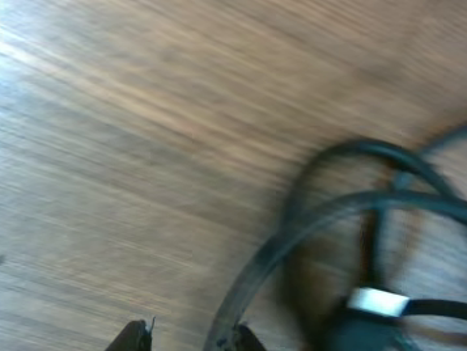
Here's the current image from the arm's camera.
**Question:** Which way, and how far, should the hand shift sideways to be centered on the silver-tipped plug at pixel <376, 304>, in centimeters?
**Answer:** right 7.0

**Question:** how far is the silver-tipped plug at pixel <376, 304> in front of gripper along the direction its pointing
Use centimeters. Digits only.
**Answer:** 5.5

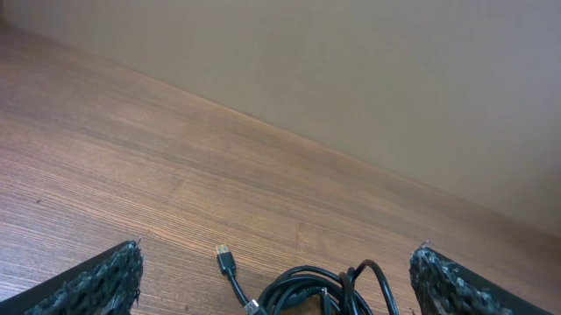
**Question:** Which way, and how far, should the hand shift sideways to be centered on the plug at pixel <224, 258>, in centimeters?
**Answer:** left 5.5

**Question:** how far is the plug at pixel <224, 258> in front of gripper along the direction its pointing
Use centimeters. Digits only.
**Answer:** 13.9

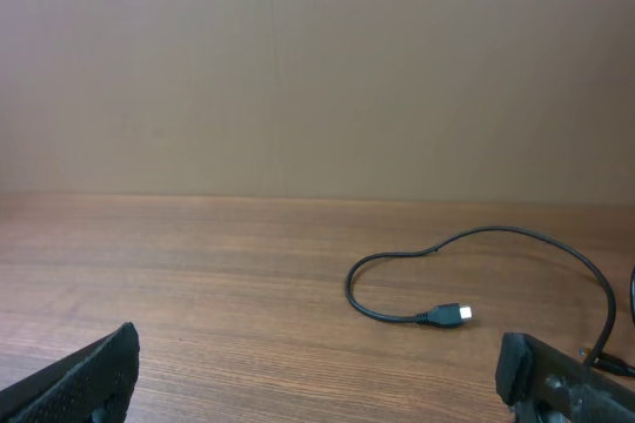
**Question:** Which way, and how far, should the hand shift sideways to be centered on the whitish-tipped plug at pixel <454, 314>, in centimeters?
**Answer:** right 11.8

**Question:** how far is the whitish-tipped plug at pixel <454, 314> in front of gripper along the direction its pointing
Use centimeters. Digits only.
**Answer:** 20.7

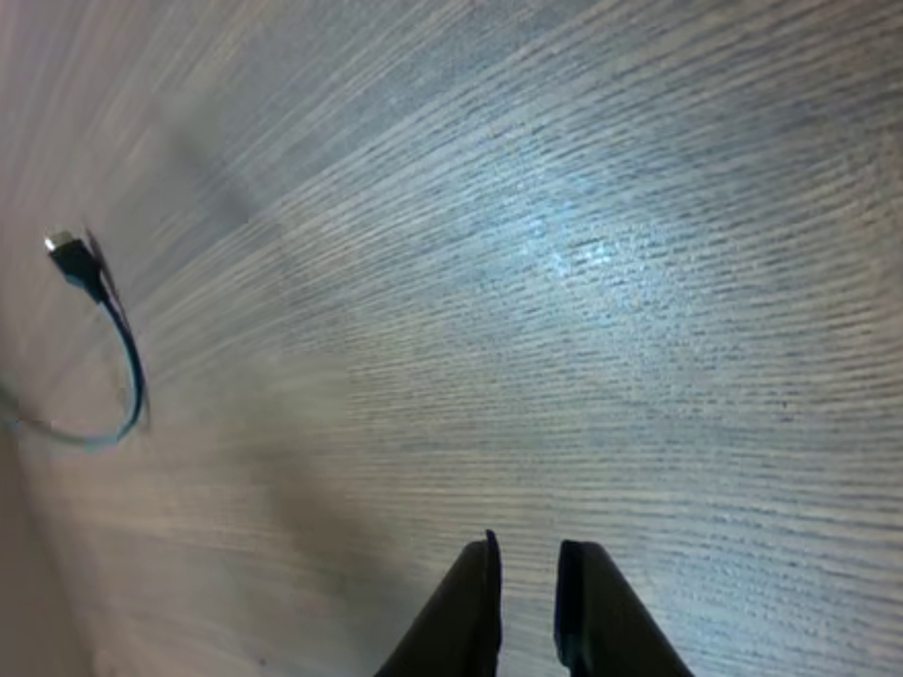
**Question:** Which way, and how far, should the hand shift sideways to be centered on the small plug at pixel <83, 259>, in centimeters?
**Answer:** left 29.3

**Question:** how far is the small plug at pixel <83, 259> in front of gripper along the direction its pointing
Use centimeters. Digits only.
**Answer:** 32.9

